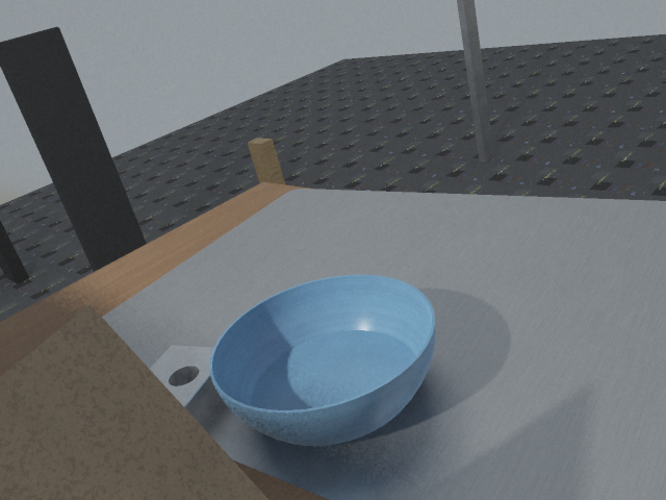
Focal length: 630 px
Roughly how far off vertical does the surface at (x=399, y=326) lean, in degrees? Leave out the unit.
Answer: 32
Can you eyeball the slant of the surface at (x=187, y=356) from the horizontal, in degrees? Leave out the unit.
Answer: 0
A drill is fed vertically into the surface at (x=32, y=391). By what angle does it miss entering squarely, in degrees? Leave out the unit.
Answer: 62
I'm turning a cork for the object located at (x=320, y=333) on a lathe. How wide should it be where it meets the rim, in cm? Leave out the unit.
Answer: 12.4
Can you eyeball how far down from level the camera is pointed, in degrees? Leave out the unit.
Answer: 25
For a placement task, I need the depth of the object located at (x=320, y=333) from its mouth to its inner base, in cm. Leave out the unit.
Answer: 3.3
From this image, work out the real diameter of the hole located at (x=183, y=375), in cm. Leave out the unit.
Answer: 1.9
